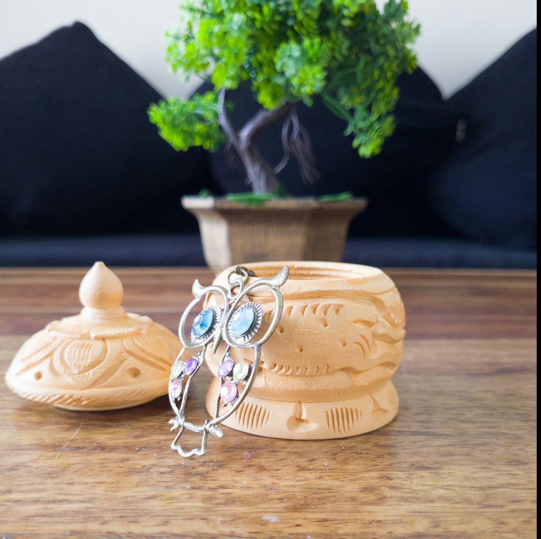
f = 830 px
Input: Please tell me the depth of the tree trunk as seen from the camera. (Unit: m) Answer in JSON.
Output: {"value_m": 0.664}
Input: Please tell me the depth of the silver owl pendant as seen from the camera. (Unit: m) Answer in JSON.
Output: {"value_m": 0.350}
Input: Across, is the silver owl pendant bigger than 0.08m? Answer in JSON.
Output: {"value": false}
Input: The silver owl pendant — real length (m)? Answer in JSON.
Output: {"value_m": 0.083}
